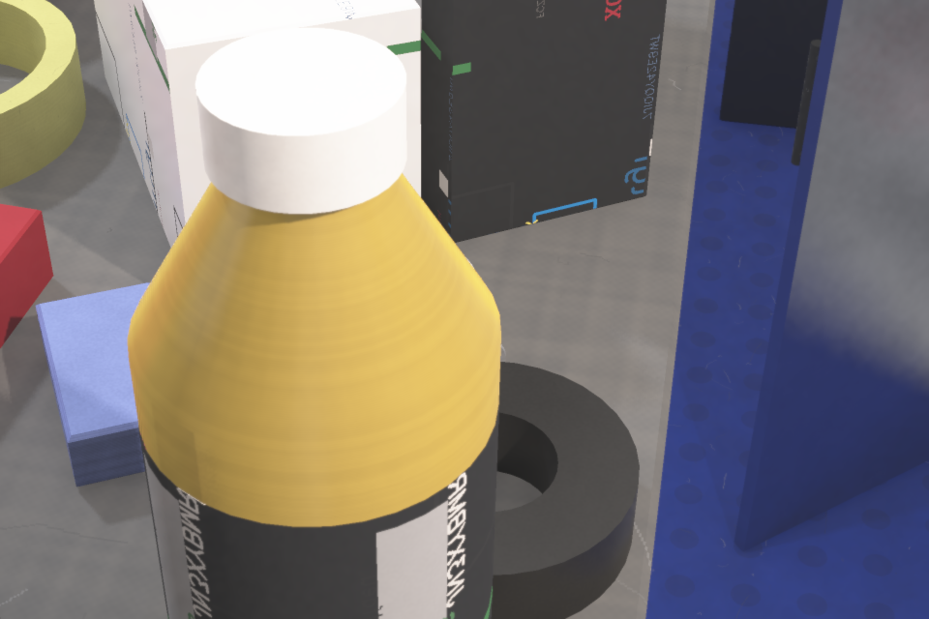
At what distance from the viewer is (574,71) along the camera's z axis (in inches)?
16.99

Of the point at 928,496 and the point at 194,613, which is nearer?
the point at 194,613

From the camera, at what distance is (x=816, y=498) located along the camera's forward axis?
1.477 meters

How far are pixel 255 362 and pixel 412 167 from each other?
0.195m

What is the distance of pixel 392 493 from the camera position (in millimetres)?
243

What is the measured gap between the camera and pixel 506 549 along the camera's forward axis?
33.5 centimetres

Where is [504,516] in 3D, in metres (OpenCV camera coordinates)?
(0.009, 0.045, 0.343)

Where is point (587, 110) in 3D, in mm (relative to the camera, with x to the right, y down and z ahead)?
(34, -55, 442)

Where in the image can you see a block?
(94, 381)

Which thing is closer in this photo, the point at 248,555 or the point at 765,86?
the point at 248,555

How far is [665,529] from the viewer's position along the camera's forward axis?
148.3 centimetres

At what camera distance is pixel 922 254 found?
134.5 centimetres

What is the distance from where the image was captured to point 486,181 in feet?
1.450

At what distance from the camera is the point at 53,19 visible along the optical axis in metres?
0.500

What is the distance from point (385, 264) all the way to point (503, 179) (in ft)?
0.701

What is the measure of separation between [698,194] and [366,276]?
1709 mm

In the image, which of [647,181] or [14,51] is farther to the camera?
[14,51]

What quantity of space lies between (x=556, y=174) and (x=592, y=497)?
130mm
